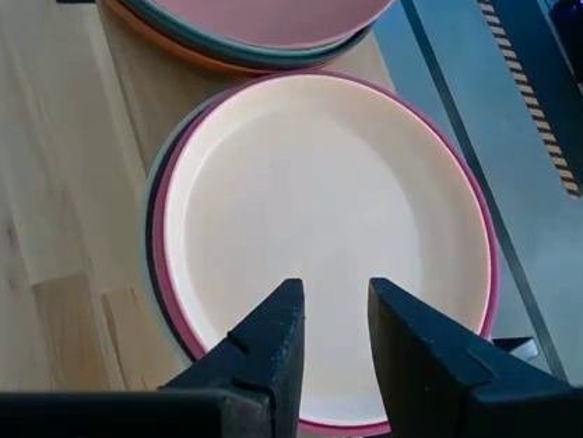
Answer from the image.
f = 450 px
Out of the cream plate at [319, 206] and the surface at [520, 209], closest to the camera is the cream plate at [319, 206].
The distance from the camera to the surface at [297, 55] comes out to 253 mm.
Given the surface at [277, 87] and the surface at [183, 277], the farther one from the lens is the surface at [277, 87].
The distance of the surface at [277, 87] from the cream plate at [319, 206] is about 70 mm.
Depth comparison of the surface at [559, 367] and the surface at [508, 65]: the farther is the surface at [508, 65].
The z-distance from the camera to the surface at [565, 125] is 2232 mm.
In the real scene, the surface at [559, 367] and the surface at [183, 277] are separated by 2015 mm, point to point.
